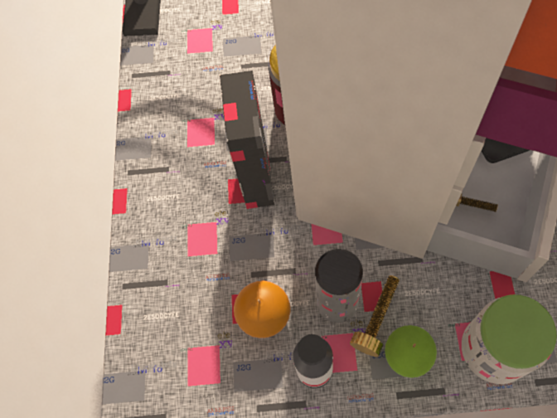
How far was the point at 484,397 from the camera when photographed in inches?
28.38

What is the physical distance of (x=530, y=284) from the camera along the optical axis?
772 mm

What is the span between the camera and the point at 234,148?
69.6 cm

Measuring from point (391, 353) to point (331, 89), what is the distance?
0.34 m

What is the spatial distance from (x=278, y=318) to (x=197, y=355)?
12.1cm

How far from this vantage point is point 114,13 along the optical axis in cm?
199.8

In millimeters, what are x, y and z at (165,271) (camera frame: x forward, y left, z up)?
(819, 150, -83)

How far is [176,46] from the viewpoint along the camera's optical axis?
97.3cm

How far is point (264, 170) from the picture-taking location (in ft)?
2.46

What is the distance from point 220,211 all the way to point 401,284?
26.7cm

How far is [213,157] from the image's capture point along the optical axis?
34.85 inches

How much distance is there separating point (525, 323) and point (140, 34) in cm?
71.4

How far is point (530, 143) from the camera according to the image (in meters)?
0.51

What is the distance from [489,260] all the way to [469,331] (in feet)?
0.33

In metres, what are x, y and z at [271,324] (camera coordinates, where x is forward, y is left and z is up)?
(0.725, 0.008, -0.137)

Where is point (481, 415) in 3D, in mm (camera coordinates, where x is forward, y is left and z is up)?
(1411, -478, -488)

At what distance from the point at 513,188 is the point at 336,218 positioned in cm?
25.3

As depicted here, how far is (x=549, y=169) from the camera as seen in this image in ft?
2.46
